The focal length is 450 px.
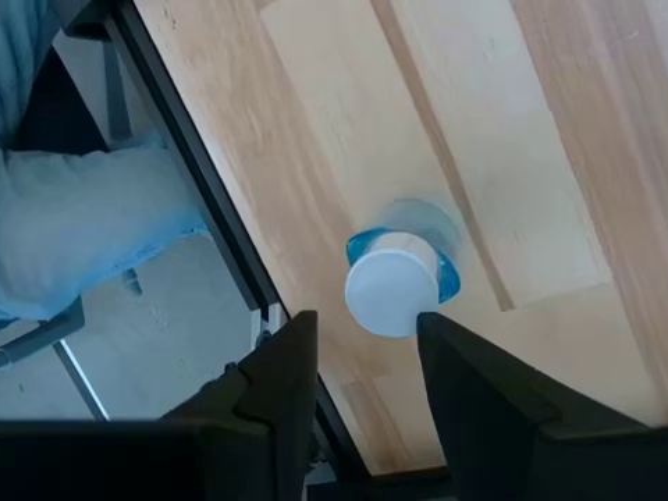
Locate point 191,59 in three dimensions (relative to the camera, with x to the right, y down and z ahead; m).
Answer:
(-0.064, -0.086, 0.202)

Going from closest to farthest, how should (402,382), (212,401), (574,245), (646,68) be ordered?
1. (212,401)
2. (646,68)
3. (574,245)
4. (402,382)

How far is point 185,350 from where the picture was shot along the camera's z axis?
1033mm

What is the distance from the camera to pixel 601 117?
15.8cm

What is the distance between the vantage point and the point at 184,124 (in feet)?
0.702

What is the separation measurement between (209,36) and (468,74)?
0.367 ft

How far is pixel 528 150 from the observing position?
16.9 cm

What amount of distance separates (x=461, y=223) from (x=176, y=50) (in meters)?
0.148

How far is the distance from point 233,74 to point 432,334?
15.6 cm

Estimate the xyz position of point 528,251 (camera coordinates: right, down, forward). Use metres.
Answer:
(0.077, 0.000, 0.180)

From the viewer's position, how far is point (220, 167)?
216 mm

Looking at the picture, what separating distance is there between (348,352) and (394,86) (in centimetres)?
12.6

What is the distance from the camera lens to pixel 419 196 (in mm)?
188

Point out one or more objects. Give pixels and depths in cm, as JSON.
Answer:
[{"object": "small bottle", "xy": [391, 283], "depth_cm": 12.1}]

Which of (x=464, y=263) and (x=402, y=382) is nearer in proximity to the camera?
(x=464, y=263)

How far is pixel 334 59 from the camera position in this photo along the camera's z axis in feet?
0.598

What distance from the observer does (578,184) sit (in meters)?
0.167

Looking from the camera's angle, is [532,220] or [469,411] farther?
[532,220]
